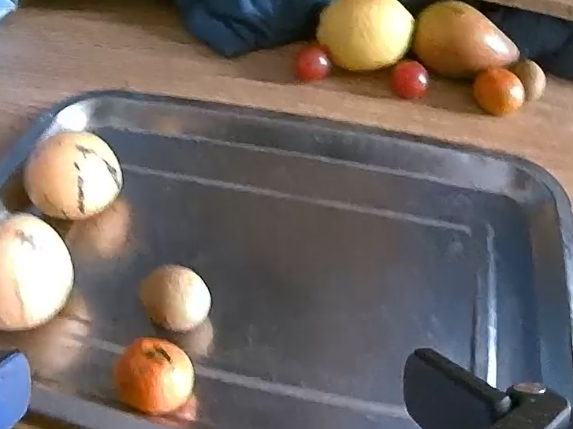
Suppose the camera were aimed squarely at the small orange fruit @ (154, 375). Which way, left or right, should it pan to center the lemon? Right
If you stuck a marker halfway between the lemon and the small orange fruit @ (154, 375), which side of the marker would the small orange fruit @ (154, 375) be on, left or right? Left
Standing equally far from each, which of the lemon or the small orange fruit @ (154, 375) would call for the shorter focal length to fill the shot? The lemon
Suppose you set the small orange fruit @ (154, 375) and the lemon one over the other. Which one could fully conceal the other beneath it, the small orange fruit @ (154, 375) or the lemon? The lemon
